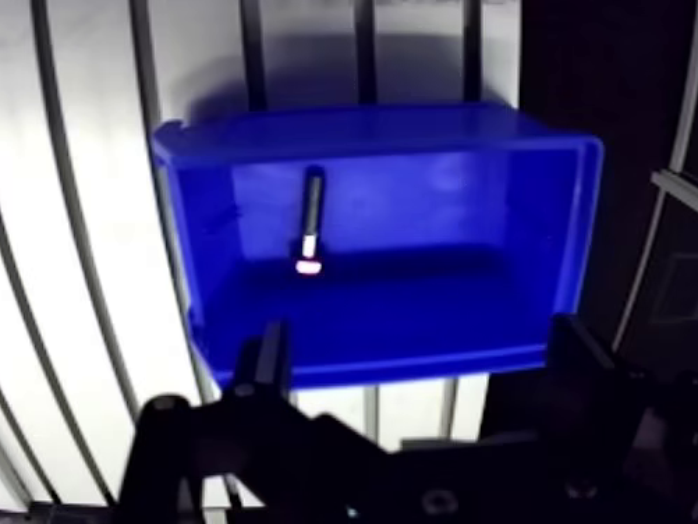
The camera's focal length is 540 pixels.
1. How far is the blue bin near (381, 130) from me, looking through this camera?
0.186 metres
2. Let me check the distance from the blue bin near (381, 130) to point (389, 286).
0.099 metres
3. Is point (20, 103) further away from the camera than point (642, 312)? Write 1 for yes and 0 for no.
0
4. Report the depth value at point (63, 67).
0.211 metres
5. does point (155, 50) sit closer to the lens than point (298, 173) does
Write 1 for yes and 0 for no.
1
6. how far away is point (349, 261) from the camera in this shot
0.274 metres
